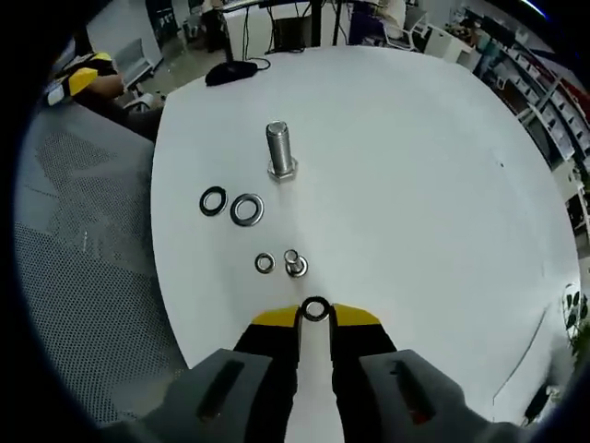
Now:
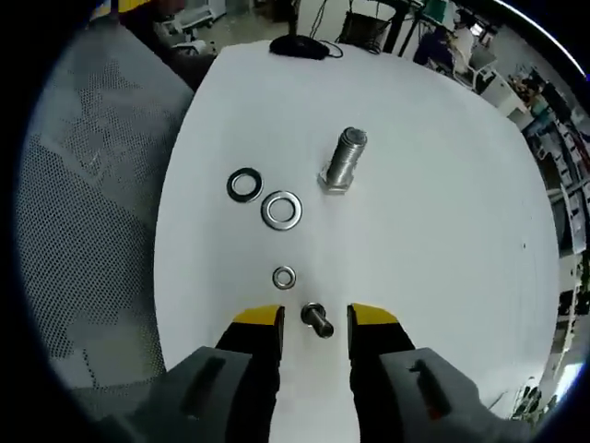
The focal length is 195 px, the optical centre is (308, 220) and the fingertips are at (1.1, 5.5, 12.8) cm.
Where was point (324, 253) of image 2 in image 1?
[292, 230]
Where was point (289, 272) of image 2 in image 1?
[268, 257]
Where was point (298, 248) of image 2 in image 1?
[268, 234]
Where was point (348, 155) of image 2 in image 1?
[280, 144]
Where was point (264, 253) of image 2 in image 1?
[242, 248]
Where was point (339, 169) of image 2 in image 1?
[280, 159]
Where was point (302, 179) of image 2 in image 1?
[256, 179]
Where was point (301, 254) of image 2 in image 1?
[272, 238]
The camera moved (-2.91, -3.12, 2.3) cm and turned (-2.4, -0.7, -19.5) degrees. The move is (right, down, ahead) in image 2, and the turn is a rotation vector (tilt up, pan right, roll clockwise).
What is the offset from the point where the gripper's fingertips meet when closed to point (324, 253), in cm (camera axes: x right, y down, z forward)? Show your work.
Same point in image 1: (292, 230)
Lens distortion: small
With the camera's turn undone = (292, 230) rotated by (2.4, 0.7, 19.5) degrees = (293, 216)
Parallax in y = 216 − 253 = -37 px
Pixels from centre = 216 − 220 = -4 px
Depth = (focal length × move down − pixels from centre × move ahead) ÷ parallax = (195 × (-3.12) − (-4) × 2.3) ÷ (-37) = (-608.4 − (-9.2)) ÷ (-37) = -599.2 ÷ (-37) = 16.2 cm
Right of the camera = (x − centre x) × depth ÷ focal length = (324 − 308) × 16.2 ÷ 195 = 1.3 cm
Down from the camera = (y − centre y) × depth ÷ focal length = (253 − 220) × 16.2 ÷ 195 = 2.7 cm
From the fingertips = (right, down, depth) − fingertips = (1.3, 2.7, 16.2) − (1.1, 5.5, 12.8) = (0.2, -2.8, 3.4) cm
Between the fingers? no
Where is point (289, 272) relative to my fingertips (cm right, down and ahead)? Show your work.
Same point in image 1: (268, 257)
Lens distortion: small
With the camera's turn undone = (268, 257) rotated by (2.4, 0.7, 19.5) degrees = (262, 234)
Parallax in y = 234 − 272 = -38 px
Pixels from centre = 234 − 220 = 14 px
Depth = (focal length × move down − pixels from centre × move ahead) ÷ parallax = (195 × (-3.12) − 14 × 2.3) ÷ (-38) = (-608.4 − 32.2) ÷ (-38) = -640.6 ÷ (-38) = 16.9 cm
Right of the camera = (x − centre x) × depth ÷ focal length = (289 − 308) × 16.9 ÷ 195 = -1.6 cm
Down from the camera = (y − centre y) × depth ÷ focal length = (272 − 220) × 16.9 ÷ 195 = 4.5 cm
From the fingertips = (right, down, depth) − fingertips = (-1.6, 4.5, 16.9) − (1.1, 5.5, 12.8) = (-2.7, -1.0, 4.1) cm
Between the fingers? no
